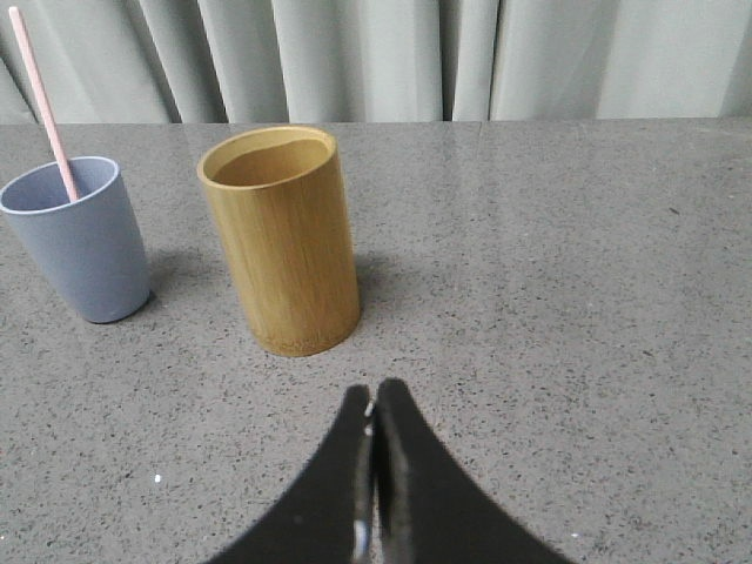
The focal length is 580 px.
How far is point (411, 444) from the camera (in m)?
0.087
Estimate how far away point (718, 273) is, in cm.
41.1
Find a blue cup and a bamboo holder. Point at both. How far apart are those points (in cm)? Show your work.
Blue cup: at (85, 243), depth ≈ 38.0 cm
Bamboo holder: at (288, 205), depth ≈ 31.5 cm
Gap across the image ≈ 14.3 cm
Depth gap = 38.0 - 31.5 = 6.5 cm
Total distance = sqrt(gap across the image^2 + depth gap^2) = sqrt(14.3^2 + 6.5^2) = 15.7 cm
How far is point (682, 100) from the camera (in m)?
0.612
